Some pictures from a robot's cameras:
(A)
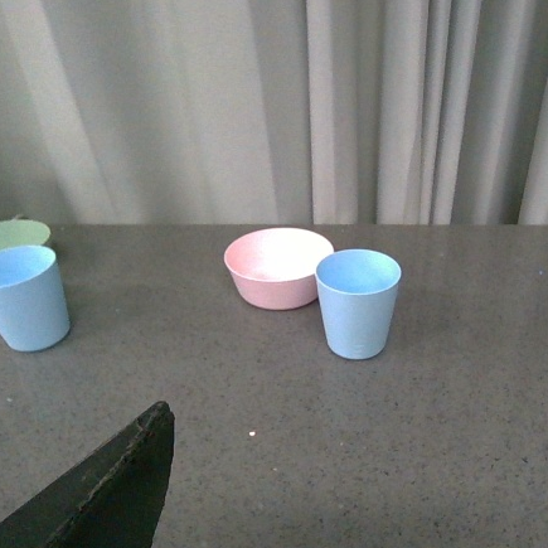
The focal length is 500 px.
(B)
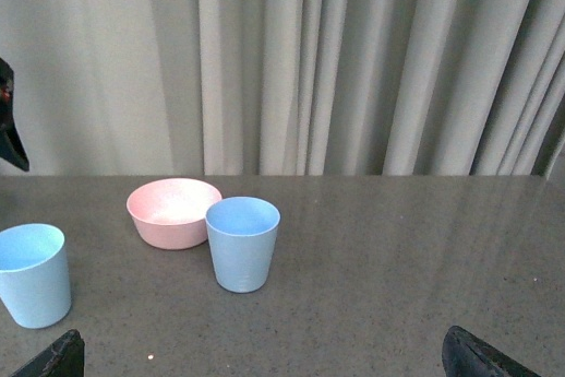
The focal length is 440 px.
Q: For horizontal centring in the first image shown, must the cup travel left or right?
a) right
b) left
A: b) left
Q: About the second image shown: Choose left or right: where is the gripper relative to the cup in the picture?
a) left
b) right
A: b) right
